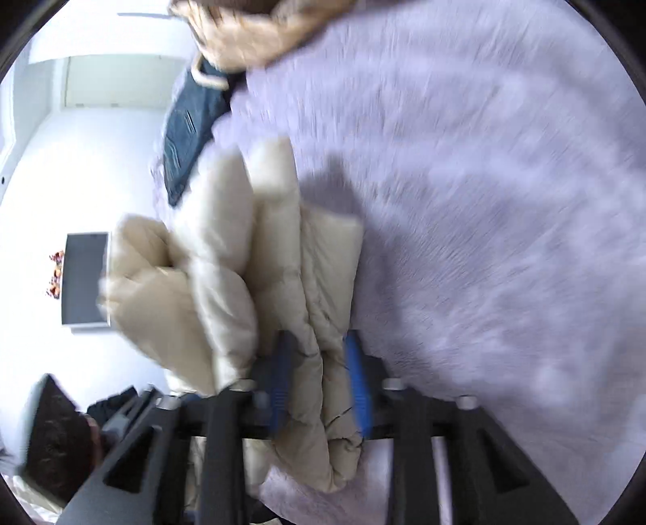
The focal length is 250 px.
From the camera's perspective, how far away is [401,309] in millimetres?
137

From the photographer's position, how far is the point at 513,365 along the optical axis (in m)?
0.090

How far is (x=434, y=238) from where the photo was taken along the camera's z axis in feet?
0.389

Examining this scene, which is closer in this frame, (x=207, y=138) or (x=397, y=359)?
(x=397, y=359)

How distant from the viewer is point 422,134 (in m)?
0.109

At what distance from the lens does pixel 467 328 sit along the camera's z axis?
0.111 metres

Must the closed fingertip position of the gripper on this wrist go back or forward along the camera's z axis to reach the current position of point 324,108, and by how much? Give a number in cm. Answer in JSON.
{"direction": "forward", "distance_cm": 2.4}

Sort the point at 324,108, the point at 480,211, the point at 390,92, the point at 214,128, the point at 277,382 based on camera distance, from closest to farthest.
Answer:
the point at 277,382 < the point at 480,211 < the point at 390,92 < the point at 324,108 < the point at 214,128

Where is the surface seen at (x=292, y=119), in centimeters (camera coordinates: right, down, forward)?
(-2.2, -13.7, 18.7)

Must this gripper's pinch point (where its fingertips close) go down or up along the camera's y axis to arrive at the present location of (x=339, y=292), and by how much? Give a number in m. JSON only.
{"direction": "up", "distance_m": 0.027}

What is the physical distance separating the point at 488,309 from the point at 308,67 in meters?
0.231

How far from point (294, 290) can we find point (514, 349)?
117 mm

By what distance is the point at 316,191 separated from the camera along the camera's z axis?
17.1cm

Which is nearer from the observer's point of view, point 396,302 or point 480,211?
point 480,211

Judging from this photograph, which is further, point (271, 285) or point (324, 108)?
point (324, 108)

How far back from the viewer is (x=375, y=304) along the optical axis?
0.148m

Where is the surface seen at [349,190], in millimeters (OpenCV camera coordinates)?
(20, -54, 151)

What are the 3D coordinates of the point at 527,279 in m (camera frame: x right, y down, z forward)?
(0.101, 0.002, 0.087)

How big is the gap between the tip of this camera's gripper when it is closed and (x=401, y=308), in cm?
5.1

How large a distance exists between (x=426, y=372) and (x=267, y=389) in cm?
9.9

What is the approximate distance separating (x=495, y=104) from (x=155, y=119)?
10.336ft

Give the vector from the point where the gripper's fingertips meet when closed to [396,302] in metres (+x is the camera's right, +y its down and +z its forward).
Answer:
(0.045, -0.021, 0.010)

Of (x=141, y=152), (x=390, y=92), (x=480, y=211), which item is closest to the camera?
(x=480, y=211)

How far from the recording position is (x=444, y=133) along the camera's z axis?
0.330ft

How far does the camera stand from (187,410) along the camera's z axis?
66 mm

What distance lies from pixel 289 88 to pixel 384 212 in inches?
6.61

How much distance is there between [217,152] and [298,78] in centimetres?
19.9
